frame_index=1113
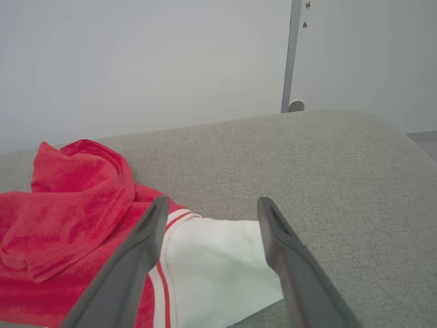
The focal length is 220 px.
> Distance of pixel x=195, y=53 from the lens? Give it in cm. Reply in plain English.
From the lens, pixel x=195, y=53 is about 46 centimeters away.
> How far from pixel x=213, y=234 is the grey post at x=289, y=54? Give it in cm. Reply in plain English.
Measured point to point, the grey post at x=289, y=54 and pixel x=213, y=234 are 47 centimeters apart.
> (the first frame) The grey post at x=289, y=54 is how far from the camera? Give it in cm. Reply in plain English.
The z-distance from the camera to the grey post at x=289, y=54 is 49 centimeters.
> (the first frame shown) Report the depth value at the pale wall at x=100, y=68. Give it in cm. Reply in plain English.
Seen from the camera, the pale wall at x=100, y=68 lies at a depth of 45 centimeters.
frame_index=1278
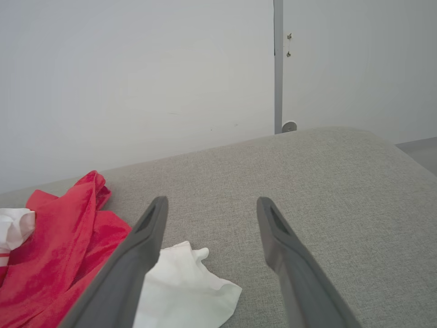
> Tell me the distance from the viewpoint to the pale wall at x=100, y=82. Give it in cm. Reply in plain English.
The pale wall at x=100, y=82 has a depth from the camera of 47 centimeters.
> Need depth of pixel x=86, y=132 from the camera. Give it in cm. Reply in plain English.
From the lens, pixel x=86, y=132 is about 52 centimeters away.
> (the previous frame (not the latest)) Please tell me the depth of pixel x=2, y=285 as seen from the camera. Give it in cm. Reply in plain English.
The z-distance from the camera to pixel x=2, y=285 is 17 centimeters.
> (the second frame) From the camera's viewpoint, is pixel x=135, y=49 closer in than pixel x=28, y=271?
no
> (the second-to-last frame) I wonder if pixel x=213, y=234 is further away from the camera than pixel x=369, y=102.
no
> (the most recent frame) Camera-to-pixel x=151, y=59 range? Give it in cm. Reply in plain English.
The z-distance from the camera to pixel x=151, y=59 is 46 centimeters.
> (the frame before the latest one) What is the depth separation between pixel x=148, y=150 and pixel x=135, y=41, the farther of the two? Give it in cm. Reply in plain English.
The additional distance from the camera to pixel x=135, y=41, beyond pixel x=148, y=150, is 9 centimeters.
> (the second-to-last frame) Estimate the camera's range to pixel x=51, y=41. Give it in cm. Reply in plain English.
The distance from the camera to pixel x=51, y=41 comes out to 41 centimeters.
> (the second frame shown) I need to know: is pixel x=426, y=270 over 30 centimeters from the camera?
no
